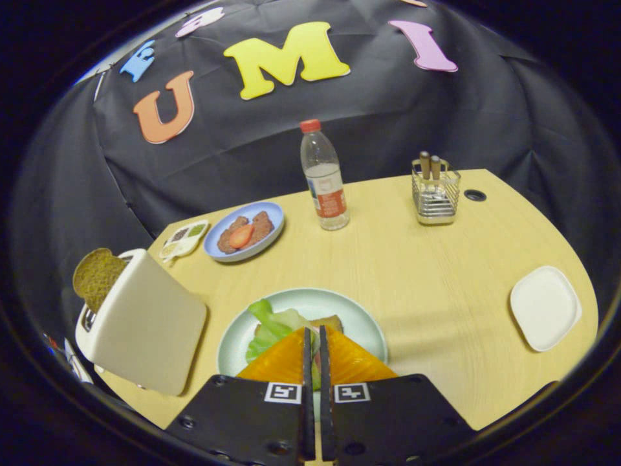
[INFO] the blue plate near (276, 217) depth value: 50.2 centimeters
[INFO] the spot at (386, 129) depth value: 55.9 centimeters
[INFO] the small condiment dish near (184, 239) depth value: 55.1 centimeters
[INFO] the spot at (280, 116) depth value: 56.8 centimeters
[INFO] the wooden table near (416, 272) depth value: 27.9 centimeters
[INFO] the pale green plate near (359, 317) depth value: 22.6 centimeters
